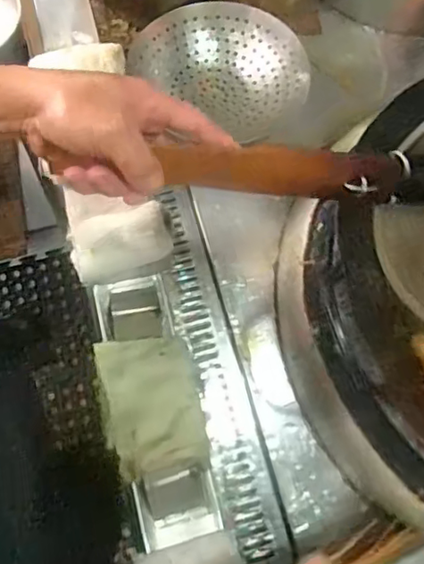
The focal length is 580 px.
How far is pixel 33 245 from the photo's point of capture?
4.304ft

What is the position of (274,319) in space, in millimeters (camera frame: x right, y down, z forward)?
(70, 35, 737)

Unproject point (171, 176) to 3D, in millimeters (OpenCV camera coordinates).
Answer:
(-31, -81, 433)

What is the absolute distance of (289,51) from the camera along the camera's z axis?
0.725m

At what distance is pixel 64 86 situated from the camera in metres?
0.369

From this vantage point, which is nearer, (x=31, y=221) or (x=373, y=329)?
(x=373, y=329)

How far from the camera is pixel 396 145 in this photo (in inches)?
17.44

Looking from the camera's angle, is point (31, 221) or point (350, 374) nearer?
point (350, 374)

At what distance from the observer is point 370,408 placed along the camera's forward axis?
0.633m

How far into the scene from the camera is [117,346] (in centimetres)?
62.9

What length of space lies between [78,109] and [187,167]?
0.099 m

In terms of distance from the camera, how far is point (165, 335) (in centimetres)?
64.4

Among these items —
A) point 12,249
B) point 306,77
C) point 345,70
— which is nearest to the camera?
point 306,77

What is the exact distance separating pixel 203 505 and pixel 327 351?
0.629 ft

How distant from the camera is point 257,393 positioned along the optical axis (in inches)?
28.76

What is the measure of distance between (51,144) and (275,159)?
0.547 ft

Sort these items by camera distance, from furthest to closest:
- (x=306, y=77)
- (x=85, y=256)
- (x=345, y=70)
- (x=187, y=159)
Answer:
(x=345, y=70) → (x=306, y=77) → (x=85, y=256) → (x=187, y=159)

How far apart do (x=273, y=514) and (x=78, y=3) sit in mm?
663

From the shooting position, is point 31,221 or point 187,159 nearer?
point 187,159

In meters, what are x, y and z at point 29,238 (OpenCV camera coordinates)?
(-0.417, -0.101, 1.294)

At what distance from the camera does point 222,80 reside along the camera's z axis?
29.95 inches

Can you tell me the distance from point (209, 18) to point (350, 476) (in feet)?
1.887

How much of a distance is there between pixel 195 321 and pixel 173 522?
21.3 cm
